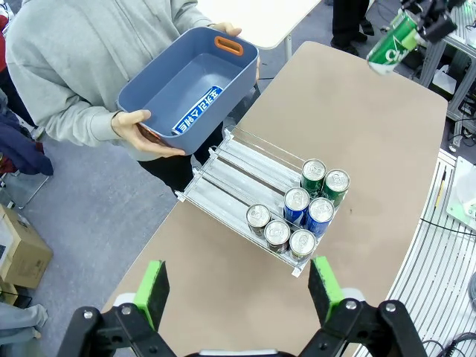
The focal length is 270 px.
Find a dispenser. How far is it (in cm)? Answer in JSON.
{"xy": [245, 175], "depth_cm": 72.1}
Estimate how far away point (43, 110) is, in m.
0.482
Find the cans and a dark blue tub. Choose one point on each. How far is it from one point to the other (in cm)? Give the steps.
Cans: at (297, 216), depth ≈ 54.7 cm
Dark blue tub: at (187, 85), depth ≈ 62.7 cm
Difference across the image ≈ 39.8 cm
Depth difference = 62.7 - 54.7 = 8.0 cm
Distance = √(difference across the image² + depth difference²) = √(39.8² + 8.0²) = 40.6 cm
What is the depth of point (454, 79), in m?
1.476
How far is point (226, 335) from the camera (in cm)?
55.9
